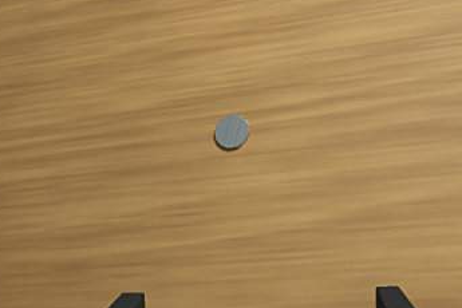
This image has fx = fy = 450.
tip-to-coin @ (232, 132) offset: left 18 mm, up 53 mm, forward 76 mm
